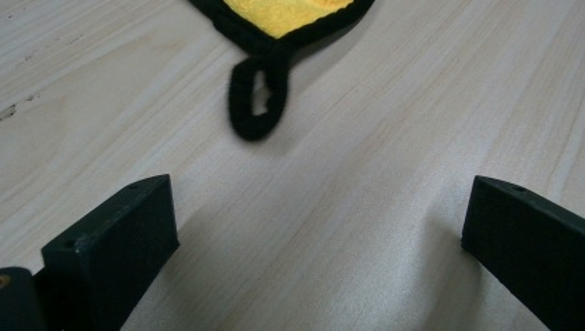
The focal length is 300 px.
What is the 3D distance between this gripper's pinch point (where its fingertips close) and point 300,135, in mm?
19

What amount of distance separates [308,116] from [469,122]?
0.06m

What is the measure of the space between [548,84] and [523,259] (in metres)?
0.10

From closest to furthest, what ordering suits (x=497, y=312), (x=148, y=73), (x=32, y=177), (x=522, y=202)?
(x=522, y=202), (x=497, y=312), (x=32, y=177), (x=148, y=73)

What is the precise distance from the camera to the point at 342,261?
93mm

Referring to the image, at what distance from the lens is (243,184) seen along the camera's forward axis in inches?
4.15

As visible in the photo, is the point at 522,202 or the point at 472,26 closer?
the point at 522,202

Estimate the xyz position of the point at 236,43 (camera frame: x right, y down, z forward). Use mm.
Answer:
(-25, -56, 137)

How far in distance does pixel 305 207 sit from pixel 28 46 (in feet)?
0.48

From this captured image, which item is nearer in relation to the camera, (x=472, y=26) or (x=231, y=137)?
(x=231, y=137)

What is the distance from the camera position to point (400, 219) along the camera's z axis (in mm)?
99

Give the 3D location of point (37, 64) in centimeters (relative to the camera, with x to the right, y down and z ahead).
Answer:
(-11.2, -4.5, 13.1)

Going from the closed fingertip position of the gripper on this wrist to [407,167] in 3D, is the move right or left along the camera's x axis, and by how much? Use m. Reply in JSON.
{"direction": "right", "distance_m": 0.032}

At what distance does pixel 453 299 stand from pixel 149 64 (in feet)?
0.48

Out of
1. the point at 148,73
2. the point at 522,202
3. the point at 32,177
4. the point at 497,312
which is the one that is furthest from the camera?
the point at 148,73

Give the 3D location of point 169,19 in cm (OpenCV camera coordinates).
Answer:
(-6.0, -7.1, 14.5)

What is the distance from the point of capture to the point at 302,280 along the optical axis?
9.1cm

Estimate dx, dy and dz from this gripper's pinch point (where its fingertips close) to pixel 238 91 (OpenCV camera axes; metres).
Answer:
(-0.033, -0.037, 0.010)

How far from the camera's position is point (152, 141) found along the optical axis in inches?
4.47

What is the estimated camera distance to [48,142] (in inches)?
4.45

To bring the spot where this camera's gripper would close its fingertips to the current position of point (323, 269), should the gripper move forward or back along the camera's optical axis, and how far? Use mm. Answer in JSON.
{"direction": "back", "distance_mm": 20}

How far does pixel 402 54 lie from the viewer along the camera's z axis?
0.13 metres

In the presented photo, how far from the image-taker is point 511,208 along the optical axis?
67 mm

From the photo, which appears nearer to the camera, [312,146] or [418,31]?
[312,146]

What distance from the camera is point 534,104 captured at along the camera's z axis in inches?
4.76

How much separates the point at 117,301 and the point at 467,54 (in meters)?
0.16

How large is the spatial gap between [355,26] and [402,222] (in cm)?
9.6
